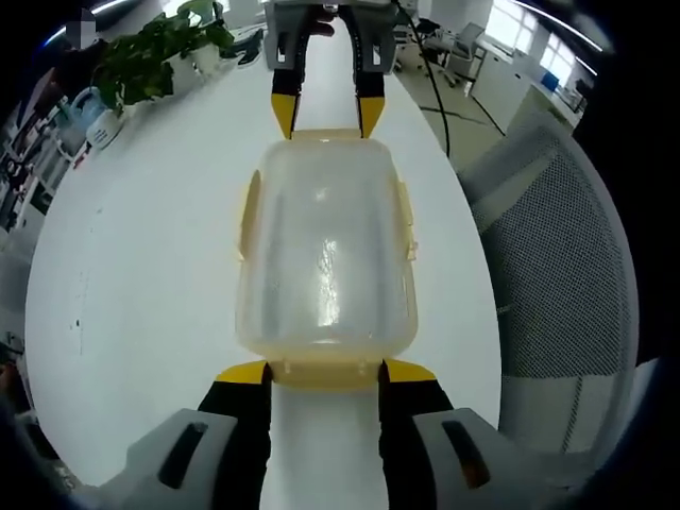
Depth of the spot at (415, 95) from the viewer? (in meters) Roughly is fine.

1.70 m.

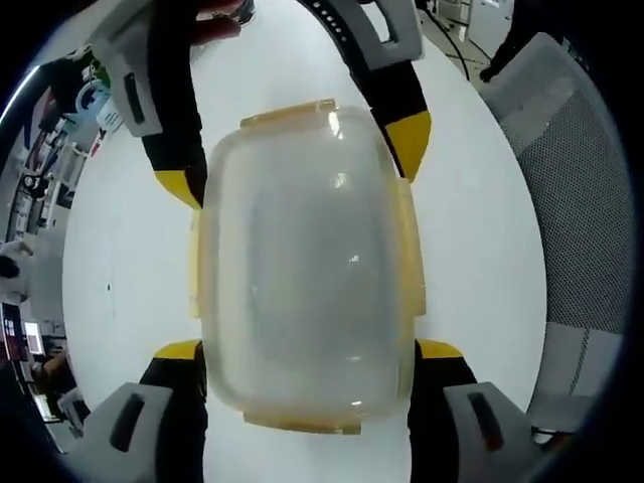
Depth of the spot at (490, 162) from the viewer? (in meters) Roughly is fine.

0.15 m.

